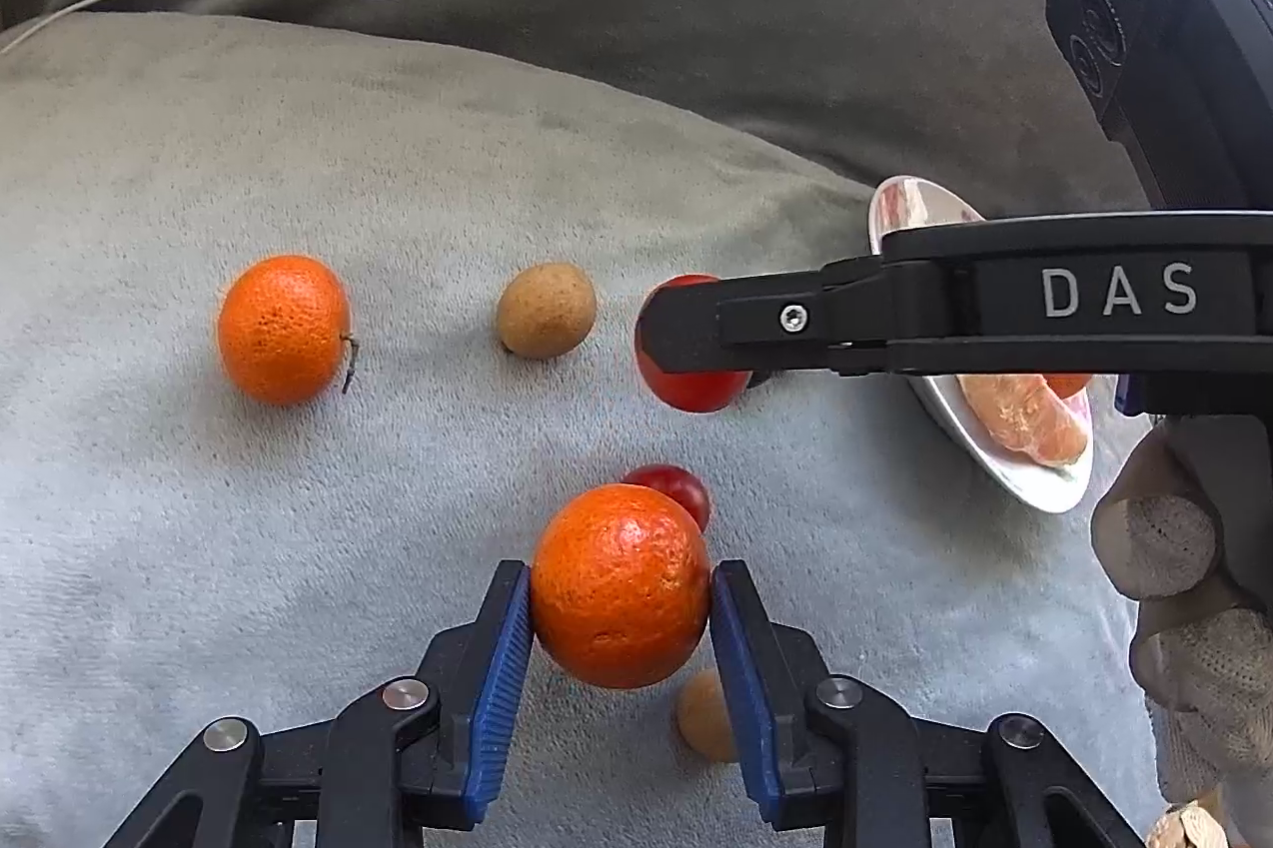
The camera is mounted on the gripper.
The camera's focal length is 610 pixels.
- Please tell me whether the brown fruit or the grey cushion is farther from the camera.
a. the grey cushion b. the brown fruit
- b. the brown fruit
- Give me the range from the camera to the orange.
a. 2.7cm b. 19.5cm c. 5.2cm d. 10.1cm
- d. 10.1cm
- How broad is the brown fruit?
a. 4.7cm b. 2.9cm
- b. 2.9cm
